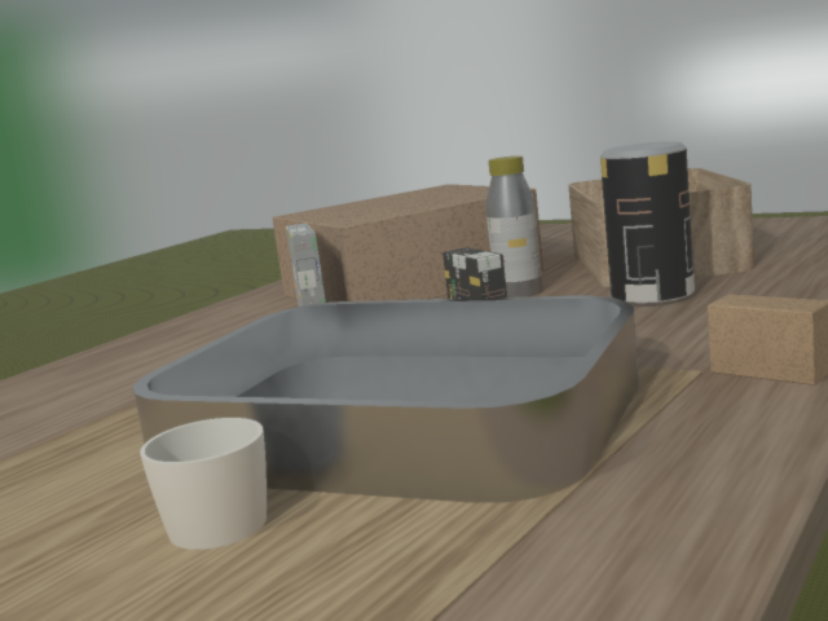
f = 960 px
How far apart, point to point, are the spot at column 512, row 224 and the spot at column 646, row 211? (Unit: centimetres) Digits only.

12.8

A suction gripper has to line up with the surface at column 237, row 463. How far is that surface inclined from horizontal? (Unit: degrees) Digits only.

86

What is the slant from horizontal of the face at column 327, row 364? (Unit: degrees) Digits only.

1

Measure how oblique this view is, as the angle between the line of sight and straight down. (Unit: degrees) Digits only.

77

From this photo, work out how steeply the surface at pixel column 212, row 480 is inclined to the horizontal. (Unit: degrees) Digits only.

85

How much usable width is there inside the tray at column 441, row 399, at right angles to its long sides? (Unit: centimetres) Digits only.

19.1

